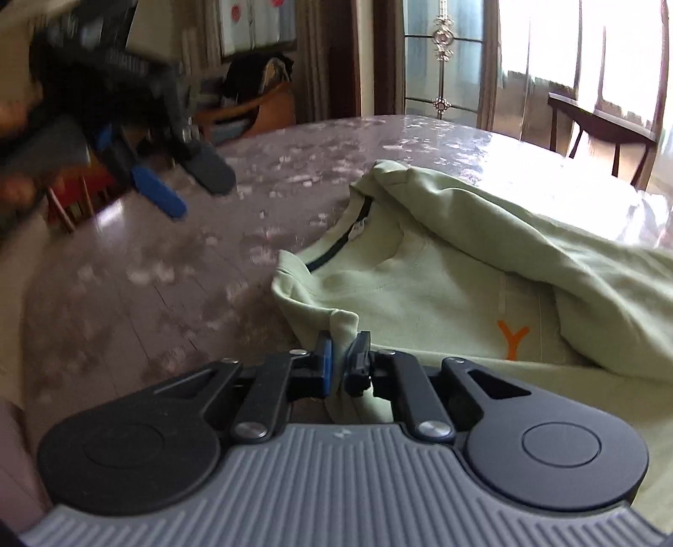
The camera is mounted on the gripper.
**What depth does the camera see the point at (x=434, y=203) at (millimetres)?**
Close to 265 mm.

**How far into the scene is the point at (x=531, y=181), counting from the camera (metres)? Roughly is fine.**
That's 0.37 m.

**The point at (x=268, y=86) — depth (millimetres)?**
It's roughly 2217 mm from the lens.

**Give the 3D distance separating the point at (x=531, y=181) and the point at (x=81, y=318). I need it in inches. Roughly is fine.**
Approximately 21 in.

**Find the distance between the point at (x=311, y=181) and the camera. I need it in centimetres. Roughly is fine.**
Around 37 cm.

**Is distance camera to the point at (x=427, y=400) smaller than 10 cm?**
Yep

